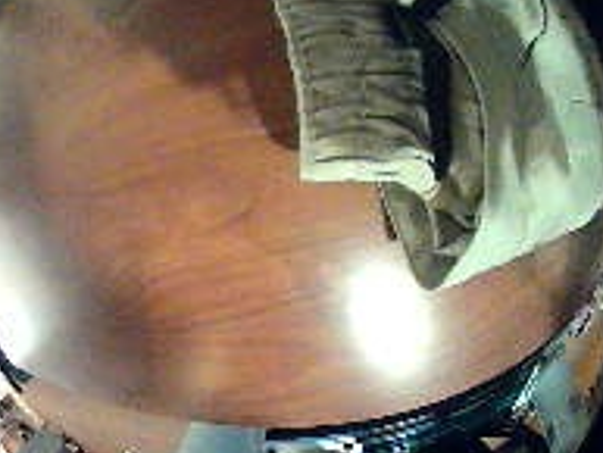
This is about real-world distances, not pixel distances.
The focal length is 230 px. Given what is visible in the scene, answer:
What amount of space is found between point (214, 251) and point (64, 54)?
16.2cm

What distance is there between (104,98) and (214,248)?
106 mm

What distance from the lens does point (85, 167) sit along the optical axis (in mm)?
95

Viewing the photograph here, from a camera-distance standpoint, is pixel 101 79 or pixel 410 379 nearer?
pixel 101 79

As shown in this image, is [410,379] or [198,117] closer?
[198,117]

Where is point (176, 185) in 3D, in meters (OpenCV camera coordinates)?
(-0.061, -0.021, 0.104)

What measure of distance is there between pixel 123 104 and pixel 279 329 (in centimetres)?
15.4

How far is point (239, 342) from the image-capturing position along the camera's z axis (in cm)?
13.4

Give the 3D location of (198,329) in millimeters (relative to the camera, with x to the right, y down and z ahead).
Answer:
(-62, 67, 130)

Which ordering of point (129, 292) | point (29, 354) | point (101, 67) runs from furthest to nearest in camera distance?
1. point (29, 354)
2. point (129, 292)
3. point (101, 67)

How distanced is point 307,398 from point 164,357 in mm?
112

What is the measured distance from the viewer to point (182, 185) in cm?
10.4

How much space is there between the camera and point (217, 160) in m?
0.102

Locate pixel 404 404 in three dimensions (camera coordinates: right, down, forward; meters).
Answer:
(0.095, 0.140, 0.162)

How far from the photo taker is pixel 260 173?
0.346ft

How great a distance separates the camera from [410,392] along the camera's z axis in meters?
0.157

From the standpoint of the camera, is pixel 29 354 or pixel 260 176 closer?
pixel 260 176

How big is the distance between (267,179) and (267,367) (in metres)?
0.120

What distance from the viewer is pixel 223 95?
0.308 ft

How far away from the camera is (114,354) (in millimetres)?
139

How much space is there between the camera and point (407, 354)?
0.469 feet

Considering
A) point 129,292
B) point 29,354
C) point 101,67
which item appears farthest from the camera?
point 29,354

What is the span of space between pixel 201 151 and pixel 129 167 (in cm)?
4.3
